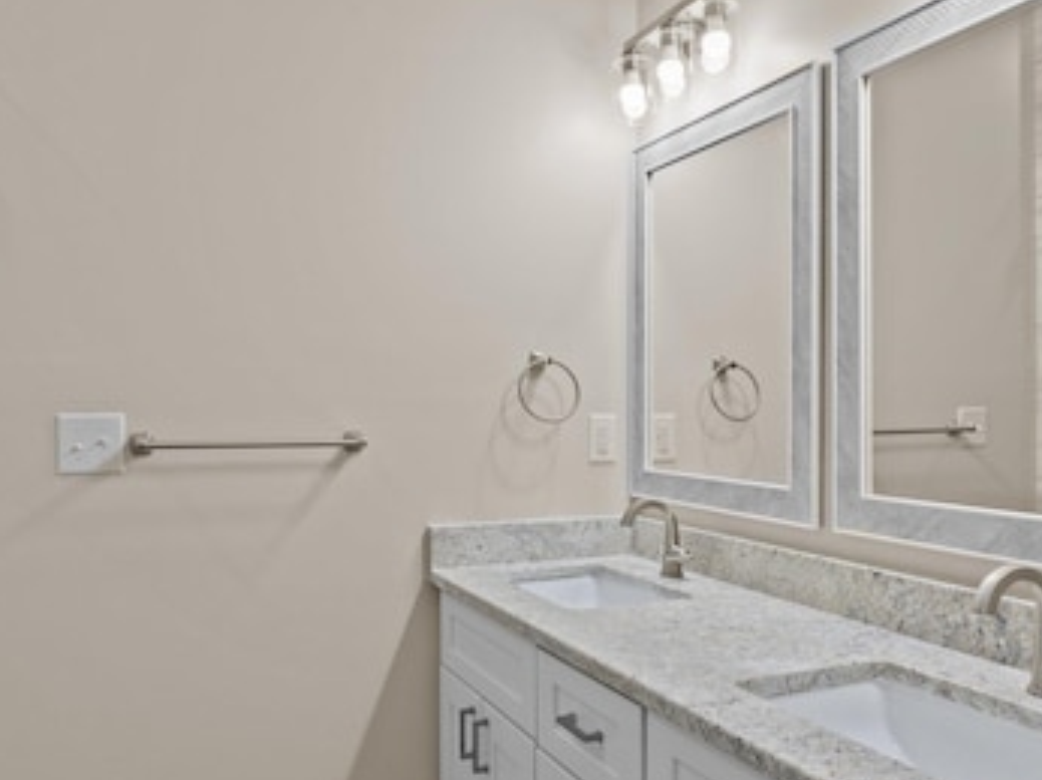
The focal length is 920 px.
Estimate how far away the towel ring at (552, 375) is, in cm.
226.6
